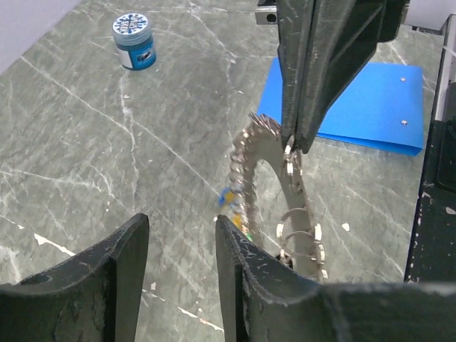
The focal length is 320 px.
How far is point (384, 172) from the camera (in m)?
0.431
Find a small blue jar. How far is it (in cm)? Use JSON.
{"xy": [132, 26], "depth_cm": 52.1}
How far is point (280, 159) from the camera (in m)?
0.156
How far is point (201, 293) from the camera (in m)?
0.368
